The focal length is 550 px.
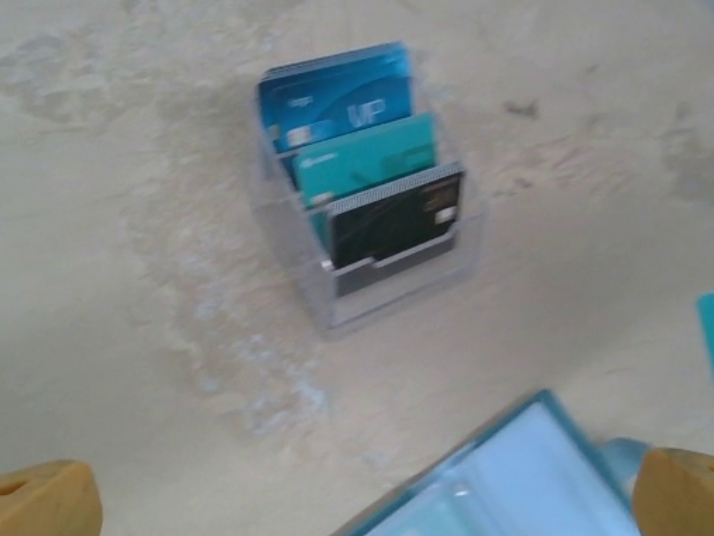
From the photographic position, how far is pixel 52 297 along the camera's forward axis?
27.3 cm

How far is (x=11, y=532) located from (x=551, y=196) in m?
0.376

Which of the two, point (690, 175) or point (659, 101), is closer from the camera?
point (690, 175)

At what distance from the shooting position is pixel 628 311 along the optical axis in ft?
1.165

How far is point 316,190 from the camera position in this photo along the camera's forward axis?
284 millimetres

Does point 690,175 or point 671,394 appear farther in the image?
point 690,175

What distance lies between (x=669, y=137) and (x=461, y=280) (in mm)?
256

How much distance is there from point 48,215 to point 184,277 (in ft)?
0.265

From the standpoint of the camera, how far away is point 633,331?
348 mm

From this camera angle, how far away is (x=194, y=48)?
37.7 cm

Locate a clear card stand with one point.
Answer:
[394,287]

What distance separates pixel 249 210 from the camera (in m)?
0.324

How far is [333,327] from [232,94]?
0.575 feet

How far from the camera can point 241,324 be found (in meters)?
0.289

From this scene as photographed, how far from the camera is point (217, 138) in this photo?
0.344 metres

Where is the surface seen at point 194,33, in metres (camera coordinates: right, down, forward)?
(-0.114, -0.164, 0.384)

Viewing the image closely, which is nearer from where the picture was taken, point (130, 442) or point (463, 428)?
point (130, 442)

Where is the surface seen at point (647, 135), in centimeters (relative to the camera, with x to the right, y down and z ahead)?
(23.8, -10.8, 44.8)
